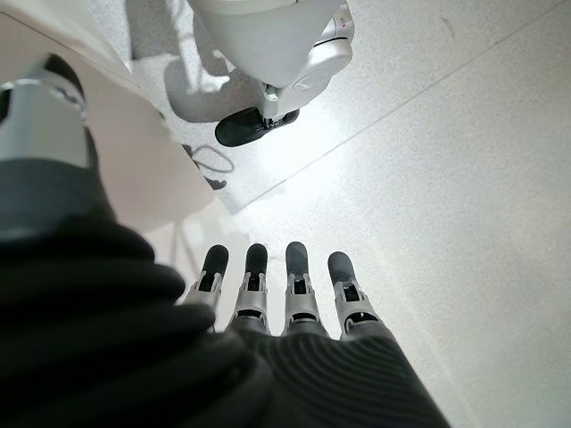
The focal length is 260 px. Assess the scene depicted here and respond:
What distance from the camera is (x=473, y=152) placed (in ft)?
1.883

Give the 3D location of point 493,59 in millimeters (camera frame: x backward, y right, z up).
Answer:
(-538, 473, 320)

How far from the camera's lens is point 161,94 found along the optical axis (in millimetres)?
513

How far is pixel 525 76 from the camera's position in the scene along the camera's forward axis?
54.7 centimetres

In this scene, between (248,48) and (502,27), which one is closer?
(248,48)

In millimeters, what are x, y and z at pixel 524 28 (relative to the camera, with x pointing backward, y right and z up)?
(-528, 538, 384)

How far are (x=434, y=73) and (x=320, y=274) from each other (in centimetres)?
48.1

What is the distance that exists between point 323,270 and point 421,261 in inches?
8.97

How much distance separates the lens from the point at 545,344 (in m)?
0.670

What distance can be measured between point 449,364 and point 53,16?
99.6 cm

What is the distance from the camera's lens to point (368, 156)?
0.567m

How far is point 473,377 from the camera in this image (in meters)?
0.681

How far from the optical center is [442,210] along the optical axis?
595 millimetres

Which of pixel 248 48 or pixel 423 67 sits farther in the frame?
pixel 423 67

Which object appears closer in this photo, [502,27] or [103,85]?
[103,85]

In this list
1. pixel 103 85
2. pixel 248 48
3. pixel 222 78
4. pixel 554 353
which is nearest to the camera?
pixel 248 48

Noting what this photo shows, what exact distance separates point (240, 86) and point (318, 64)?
0.301 m

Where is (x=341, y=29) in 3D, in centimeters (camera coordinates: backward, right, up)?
(-24.7, 7.2, 17.2)

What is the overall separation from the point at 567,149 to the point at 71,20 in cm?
96.4

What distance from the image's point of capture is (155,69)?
1.646 feet

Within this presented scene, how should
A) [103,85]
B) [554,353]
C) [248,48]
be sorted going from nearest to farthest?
[248,48] → [103,85] → [554,353]

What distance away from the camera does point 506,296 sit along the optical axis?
639 millimetres

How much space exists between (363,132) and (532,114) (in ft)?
1.222
